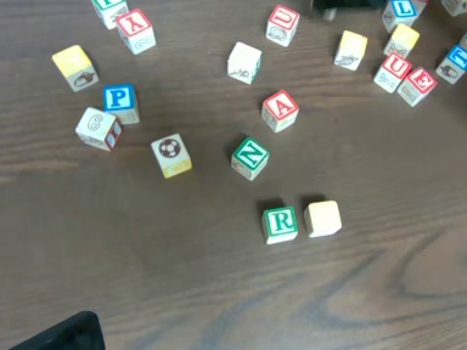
Which direction word would mislead someone about where the blue-numbered wooden cube @ (119, 97) is relative to the pale yellow-faced cube @ (321, 213), right or left? right
When the blue-numbered wooden cube @ (119, 97) and the pale yellow-faced cube @ (321, 213) are slid together sideways, which edge of the blue-numbered wooden cube @ (119, 97) makes contact, left or right? right
